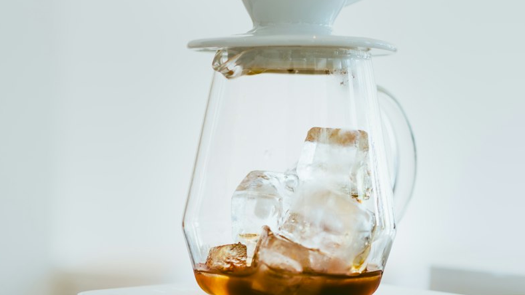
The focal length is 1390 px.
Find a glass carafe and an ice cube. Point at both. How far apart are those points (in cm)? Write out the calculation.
Glass carafe: pixel (297, 176), depth ~ 80.6 cm
Ice cube: pixel (330, 228), depth ~ 77.4 cm
Difference across the image ~ 3.3 cm
Depth difference = 80.6 - 77.4 = 3.2 cm
Straight-line distance = sqrt(difference across the image**2 + depth difference**2) = sqrt(3.3**2 + 3.2**2) = 4.6 cm
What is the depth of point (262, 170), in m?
0.814
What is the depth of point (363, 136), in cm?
82.8
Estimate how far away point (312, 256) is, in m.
0.773
